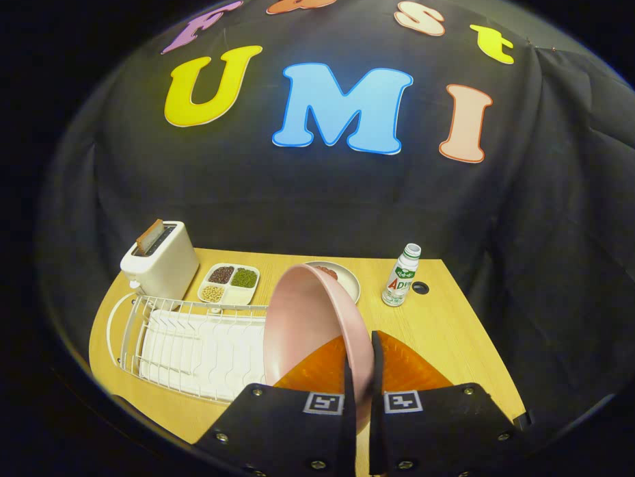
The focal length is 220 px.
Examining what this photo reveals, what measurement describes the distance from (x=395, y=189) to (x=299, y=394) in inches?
25.20

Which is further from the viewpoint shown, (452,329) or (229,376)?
(452,329)

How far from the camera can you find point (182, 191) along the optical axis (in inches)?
24.22

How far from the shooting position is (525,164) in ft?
1.60

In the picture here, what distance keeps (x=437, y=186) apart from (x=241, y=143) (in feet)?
1.95

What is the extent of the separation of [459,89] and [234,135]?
0.66 metres

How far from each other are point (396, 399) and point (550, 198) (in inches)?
31.88

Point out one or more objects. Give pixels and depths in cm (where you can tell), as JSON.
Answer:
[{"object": "wooden table", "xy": [448, 332], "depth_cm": 44.1}, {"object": "small white dish", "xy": [342, 276], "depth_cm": 62.4}, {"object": "white toaster", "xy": [162, 267]}, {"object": "dish rack", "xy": [189, 345]}, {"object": "small capped bottle", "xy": [401, 276], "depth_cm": 47.1}, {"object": "white divided dish", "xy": [229, 284], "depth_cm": 57.1}]

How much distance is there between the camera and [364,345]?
0.10 meters

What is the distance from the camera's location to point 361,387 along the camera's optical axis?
84mm

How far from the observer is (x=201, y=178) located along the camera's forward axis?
59.9 centimetres

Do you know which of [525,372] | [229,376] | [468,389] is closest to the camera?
[468,389]

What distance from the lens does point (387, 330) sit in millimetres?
469

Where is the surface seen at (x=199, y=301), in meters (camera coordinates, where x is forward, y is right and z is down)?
(0.524, -0.327, 0.184)

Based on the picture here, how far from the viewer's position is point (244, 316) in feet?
1.57

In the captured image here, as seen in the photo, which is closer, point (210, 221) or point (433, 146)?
point (433, 146)

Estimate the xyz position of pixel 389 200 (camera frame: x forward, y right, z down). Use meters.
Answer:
(0.634, 0.210, -0.133)

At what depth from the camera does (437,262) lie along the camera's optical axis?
0.73 meters
